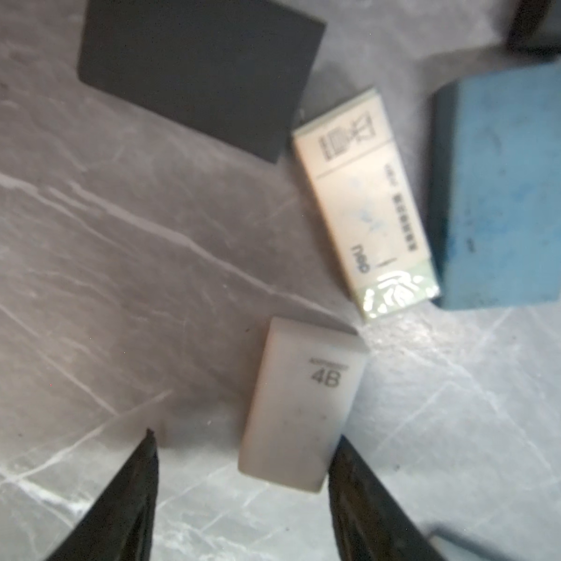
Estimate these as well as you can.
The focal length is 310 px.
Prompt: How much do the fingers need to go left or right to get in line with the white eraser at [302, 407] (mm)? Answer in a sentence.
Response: My estimate is 15 millimeters to the right.

